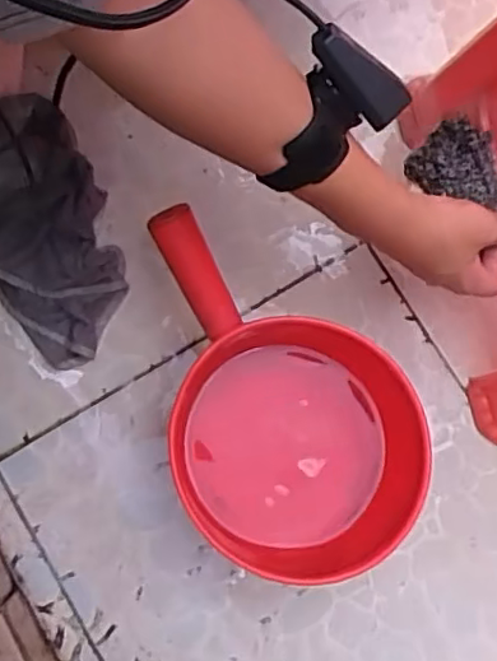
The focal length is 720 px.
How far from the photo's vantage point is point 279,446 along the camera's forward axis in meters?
0.709

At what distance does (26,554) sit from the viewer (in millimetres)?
621

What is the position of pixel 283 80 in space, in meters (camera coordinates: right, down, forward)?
(0.021, -0.148, 0.422)

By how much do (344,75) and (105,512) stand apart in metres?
0.415

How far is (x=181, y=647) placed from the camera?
0.627 metres

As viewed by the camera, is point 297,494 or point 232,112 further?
point 297,494

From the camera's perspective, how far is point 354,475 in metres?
0.714

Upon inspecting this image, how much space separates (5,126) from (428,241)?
1.195 feet

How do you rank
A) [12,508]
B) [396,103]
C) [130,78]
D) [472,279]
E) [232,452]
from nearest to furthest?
[130,78] → [396,103] → [472,279] → [12,508] → [232,452]

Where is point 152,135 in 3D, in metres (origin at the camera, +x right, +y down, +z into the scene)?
(-0.093, -0.189, 0.686)

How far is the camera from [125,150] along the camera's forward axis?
0.679 metres

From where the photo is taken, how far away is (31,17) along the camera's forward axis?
12.26 inches

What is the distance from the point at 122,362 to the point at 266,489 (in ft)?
0.591

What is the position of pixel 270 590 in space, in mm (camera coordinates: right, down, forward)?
(18, 225, 646)

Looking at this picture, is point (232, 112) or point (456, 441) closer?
point (232, 112)

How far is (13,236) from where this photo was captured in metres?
0.619

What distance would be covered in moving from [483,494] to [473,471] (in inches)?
0.85

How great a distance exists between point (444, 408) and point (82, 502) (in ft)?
1.107

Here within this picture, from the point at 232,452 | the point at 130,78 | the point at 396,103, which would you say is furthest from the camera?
the point at 232,452

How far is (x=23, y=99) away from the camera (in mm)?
640

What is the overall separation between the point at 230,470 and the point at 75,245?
25.1 cm

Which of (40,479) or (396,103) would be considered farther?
(40,479)

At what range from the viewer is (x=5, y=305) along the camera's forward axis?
25.38 inches
